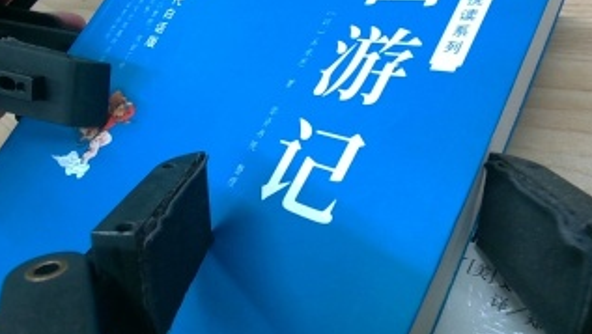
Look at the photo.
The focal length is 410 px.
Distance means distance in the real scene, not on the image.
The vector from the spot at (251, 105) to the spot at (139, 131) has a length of 1.7 inches.
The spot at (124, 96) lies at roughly 5.8 inches from the camera.
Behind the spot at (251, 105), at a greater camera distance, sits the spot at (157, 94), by 1.0 inches.
